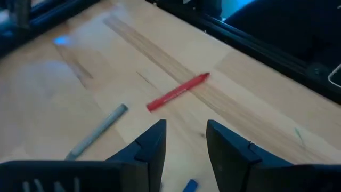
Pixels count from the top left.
Please state the horizontal and vertical adjustment that aligns the gripper's axis with the grey stick near (98, 131).
The move is 0.094 m left and 0.047 m down.

How deep is the red crayon near (178, 92) relative to the fingertips, in the gripper's pointing direction?
Close to 0.103 m.

